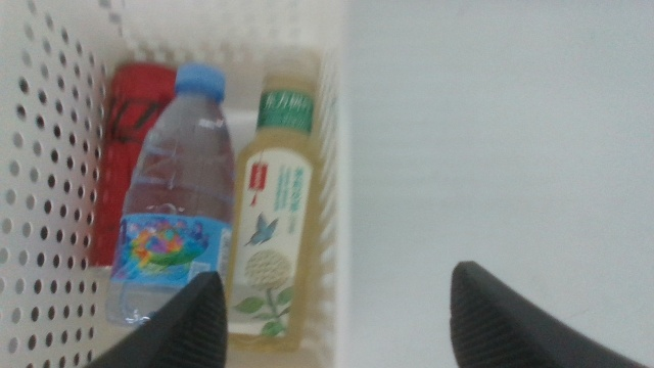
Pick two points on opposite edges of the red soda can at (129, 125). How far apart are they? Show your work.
Real size ≈ 12.0 cm
Endpoints: (94, 222), (152, 64)
Size in the image = sqrt((152 - 94)^2 + (222 - 64)^2) = 168 px
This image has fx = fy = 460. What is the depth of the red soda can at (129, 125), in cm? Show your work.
Depth = focal length * real size / size in the image = 460 * 12.0 / 168 = 32.9 cm
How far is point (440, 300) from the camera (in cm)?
35.9
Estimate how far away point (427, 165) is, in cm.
39.1
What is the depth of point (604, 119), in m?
0.403
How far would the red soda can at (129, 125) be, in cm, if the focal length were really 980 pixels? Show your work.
Depth = focal length * real size / size in the image = 980 * 12.0 / 168 = 70.0 cm
